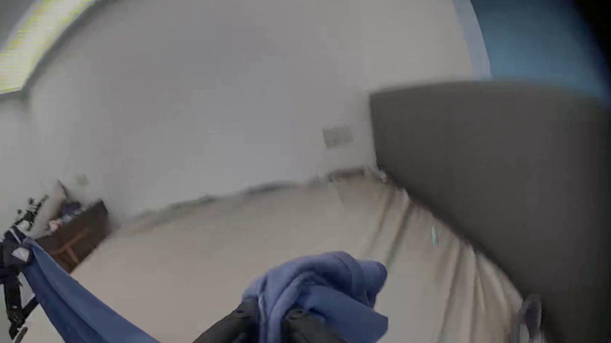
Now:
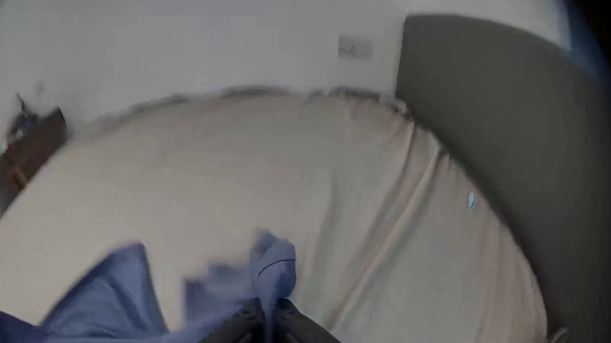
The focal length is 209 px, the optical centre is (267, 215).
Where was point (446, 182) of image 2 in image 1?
[413, 230]
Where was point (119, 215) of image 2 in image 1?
[189, 288]
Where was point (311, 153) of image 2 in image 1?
[313, 235]
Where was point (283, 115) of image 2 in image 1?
[291, 207]
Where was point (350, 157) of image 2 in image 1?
[340, 232]
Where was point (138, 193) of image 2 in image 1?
[200, 274]
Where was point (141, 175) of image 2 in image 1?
[198, 262]
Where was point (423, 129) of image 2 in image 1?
[398, 187]
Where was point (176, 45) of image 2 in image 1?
[201, 154]
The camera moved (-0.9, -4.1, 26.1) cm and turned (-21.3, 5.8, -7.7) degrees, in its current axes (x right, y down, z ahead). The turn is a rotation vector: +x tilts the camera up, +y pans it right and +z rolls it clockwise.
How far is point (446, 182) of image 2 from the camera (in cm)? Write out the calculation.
Match in image 1: (413, 230)
Lens distortion: too large to triangulate
Depth ≈ 42.5 cm
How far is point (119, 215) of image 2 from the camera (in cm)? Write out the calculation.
Match in image 1: (189, 288)
Lens distortion: too large to triangulate
Depth ≈ 40.1 cm
